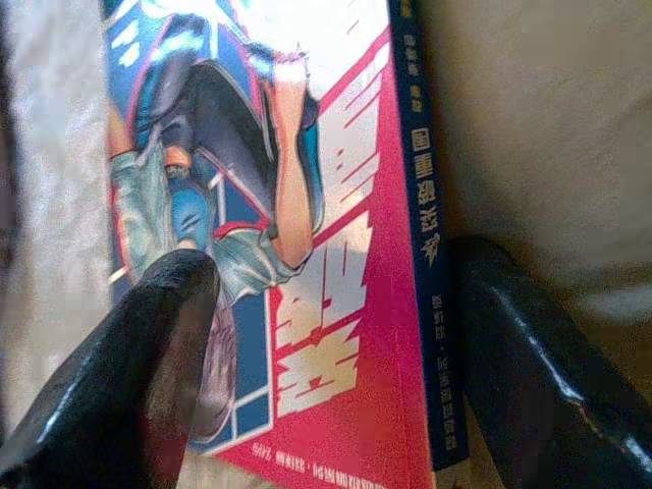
**Question:** Tell me how far it is between pixel (x=437, y=15) and pixel (x=442, y=415). Use mm.
**Answer:** That's roughly 86 mm.

**Question:** Less than 170 mm from the camera: is that where pixel (x=443, y=341) is?
**Answer:** Yes.

**Question:** What's the depth of pixel (x=341, y=164) in this frame, in mm?
**Answer:** Estimated at 97 mm.

**Question:** Need depth of pixel (x=264, y=33) from the camera. Use mm.
**Answer:** It's 114 mm away.

**Question:** What's the z-distance of pixel (x=437, y=15) from the camera, in mm?
**Answer:** 89 mm from the camera.

**Question:** what depth is pixel (x=153, y=172) at
Use mm.
**Answer:** Maybe 157 mm.

